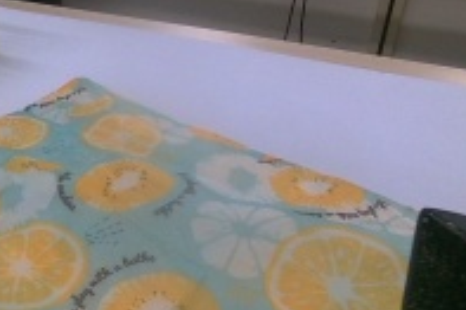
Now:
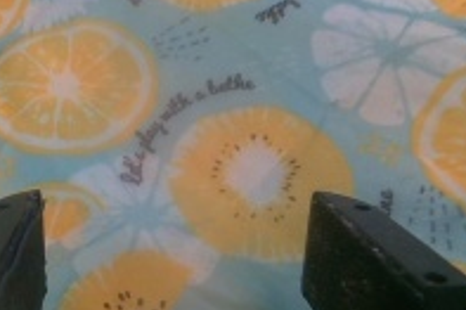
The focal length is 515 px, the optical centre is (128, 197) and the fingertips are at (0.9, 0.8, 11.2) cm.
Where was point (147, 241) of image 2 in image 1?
out of view
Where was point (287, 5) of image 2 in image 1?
[174, 204]
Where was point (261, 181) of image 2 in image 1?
out of view
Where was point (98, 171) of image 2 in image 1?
out of view
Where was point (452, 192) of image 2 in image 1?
out of view
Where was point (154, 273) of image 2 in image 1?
out of view
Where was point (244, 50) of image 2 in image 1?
[147, 235]
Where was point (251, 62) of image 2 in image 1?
[153, 243]
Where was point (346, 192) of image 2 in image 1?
out of view
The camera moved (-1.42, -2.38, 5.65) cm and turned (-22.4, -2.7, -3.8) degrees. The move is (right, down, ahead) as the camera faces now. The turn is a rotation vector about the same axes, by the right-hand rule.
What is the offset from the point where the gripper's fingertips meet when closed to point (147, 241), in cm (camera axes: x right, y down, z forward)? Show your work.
Same point in image 1: out of view, so can't triangulate
Depth by eye ≈ 12.2 cm
Right of the camera = (x − centre x) × depth / focal length = (147 − 128) × 12.2 / 515 = 0.5 cm
Down from the camera = (y − centre y) × depth / focal length = (241 − 197) × 12.2 / 515 = 1.0 cm
Offset = (right, down, depth) − fingertips = (0.5, 1.0, 12.2) − (0.9, 0.8, 11.2) = (-0.4, 0.2, 1.0) cm
Is that point where the fingertips would close? maybe
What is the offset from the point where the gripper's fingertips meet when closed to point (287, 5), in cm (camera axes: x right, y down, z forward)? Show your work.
Same point in image 1: (174, 204)
Lens distortion: small
Corrected for the turn = (174, 204) rotated by (22.4, 2.7, 3.8) degrees = (210, -3)
Shift in x = 210 − 287 = -77 px
Pixels from centre = 210 − 128 = 82 px
Depth = (focal length × move right − pixels from centre × move ahead) / shift = (515 × (-1.42) − 82 × 5.65) / (-77) = (-731.3 − 463.3) / (-77) = -1194.6 / (-77) = 15.5 cm
Right of the camera = (x − centre x) × depth / focal length = (287 − 128) × 15.5 / 515 = 4.8 cm
Down from the camera = (y − centre y) × depth / focal length = (5 − 197) × 15.5 / 515 = -5.8 cm
Offset = (right, down, depth) − fingertips = (4.8, -5.8, 15.5) − (0.9, 0.8, 11.2) = (3.9, -6.6, 4.3) cm
Is that point where the fingertips would close? no
